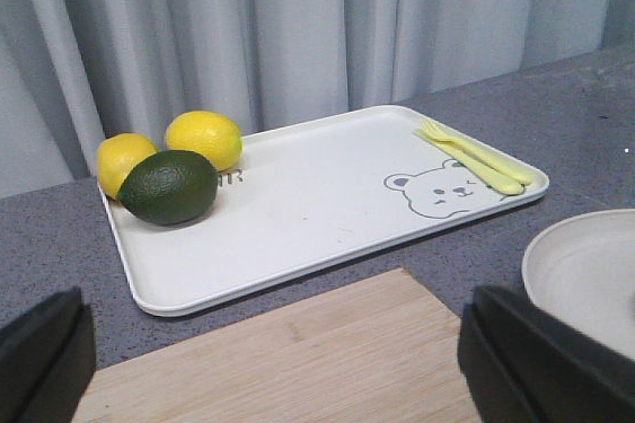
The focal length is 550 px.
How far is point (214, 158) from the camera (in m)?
0.551
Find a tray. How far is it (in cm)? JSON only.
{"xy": [323, 192], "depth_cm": 52.8}
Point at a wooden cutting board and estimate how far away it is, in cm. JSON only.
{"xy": [335, 391], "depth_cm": 30.4}
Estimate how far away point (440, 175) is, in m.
0.541
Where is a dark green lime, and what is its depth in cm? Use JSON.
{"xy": [169, 188], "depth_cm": 46.1}
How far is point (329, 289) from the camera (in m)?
0.404
